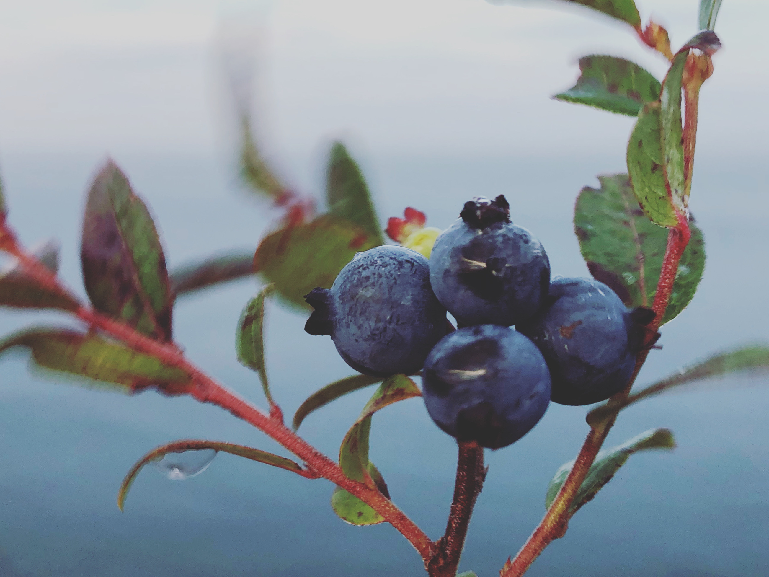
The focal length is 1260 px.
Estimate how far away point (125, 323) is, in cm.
8.5
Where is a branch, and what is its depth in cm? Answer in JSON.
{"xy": [212, 388], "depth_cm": 8.6}
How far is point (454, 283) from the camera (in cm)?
8.1
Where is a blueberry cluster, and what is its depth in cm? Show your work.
Location: (484, 312)
Endpoints: (310, 293), (637, 355)
Apparent size = √((637 - 310)² + (355 - 293)²) = 333 px
Real size ≈ 2.1 cm
Depth = focal length · real size / apparent size = 1260 · 2.1 / 333 = 7.9 cm
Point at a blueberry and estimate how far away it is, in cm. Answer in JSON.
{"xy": [381, 312], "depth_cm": 8.4}
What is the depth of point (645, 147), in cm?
7.9
